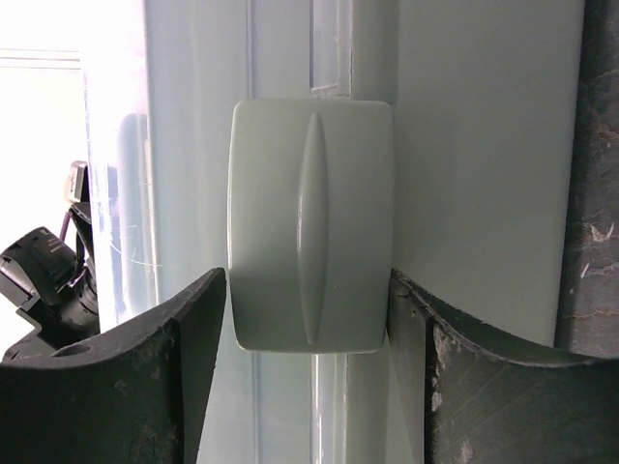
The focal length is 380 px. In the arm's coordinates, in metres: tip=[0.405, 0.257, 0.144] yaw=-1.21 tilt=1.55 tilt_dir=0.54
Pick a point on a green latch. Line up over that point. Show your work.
Green latch: pixel (309, 223)
Where the gripper would land: (601, 286)
Gap right in the picture ≈ 0.028 m, ignoring height (the point only appears left of the landing spot because of the viewpoint)
Gap up in the picture ≈ 0.007 m
Picture right, in the arm's axes = (cos(yaw), sin(yaw)) = (cos(-1.21), sin(-1.21)) = (0.353, -0.936)
Picture up, in the arm's axes = (-sin(yaw), cos(yaw)) = (0.936, 0.353)
Move = gap right × picture right + gap up × picture up = 0.028 × (0.353, -0.936) + 0.007 × (0.936, 0.353) = (0.016, -0.024) m
Target = tip + move = (0.405, 0.257) + (0.016, -0.024) = (0.421, 0.233) m
Distance to move = √(0.016² + (-0.024)²) = 0.029 m
Lined up before moving (within 0.02 m)? 0.029 ≥ 0.02, so no
